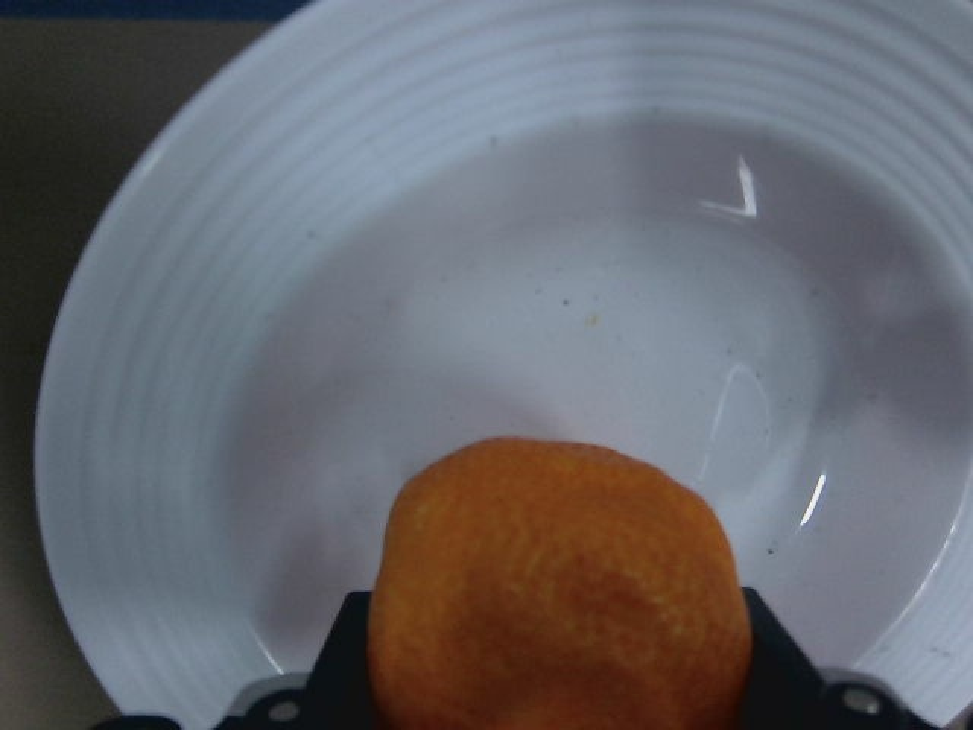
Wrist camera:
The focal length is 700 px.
tool tip to the orange:
0.040 m
the white round plate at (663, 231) distance from fingertips:
0.090 m
